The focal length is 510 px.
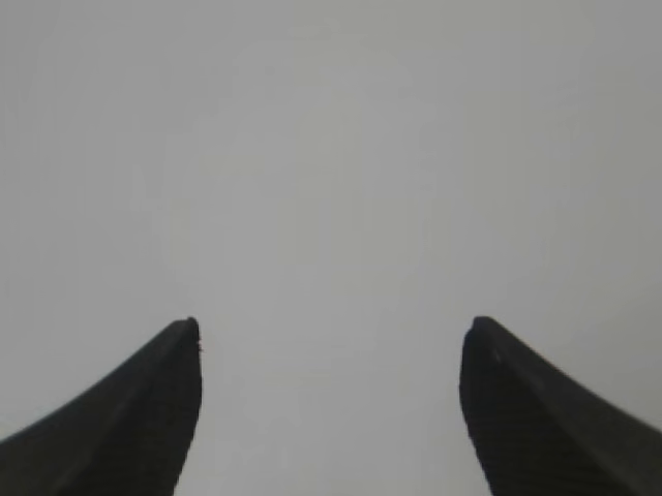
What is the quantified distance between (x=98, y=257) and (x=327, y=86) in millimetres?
255

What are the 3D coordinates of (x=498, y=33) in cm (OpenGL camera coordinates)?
(14.2, 16.9, -44.0)

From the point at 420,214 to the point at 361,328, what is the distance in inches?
4.44

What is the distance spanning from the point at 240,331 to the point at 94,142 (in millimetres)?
214

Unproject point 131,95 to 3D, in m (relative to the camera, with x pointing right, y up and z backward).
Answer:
(-0.179, 0.119, -0.455)

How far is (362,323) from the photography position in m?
0.447

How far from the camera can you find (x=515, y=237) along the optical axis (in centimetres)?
43.9

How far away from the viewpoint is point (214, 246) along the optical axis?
0.452 meters

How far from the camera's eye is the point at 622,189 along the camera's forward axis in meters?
0.434

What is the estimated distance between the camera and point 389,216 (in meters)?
0.445

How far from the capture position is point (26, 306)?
459 millimetres

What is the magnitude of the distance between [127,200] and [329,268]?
190 millimetres

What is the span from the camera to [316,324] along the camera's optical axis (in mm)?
448

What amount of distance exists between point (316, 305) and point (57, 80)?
0.306 m

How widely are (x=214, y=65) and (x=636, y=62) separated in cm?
36.2

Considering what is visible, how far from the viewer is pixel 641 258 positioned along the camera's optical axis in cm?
43.5

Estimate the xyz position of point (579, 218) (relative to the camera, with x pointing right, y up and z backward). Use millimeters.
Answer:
(210, 9, -436)

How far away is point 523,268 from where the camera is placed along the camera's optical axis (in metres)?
0.440
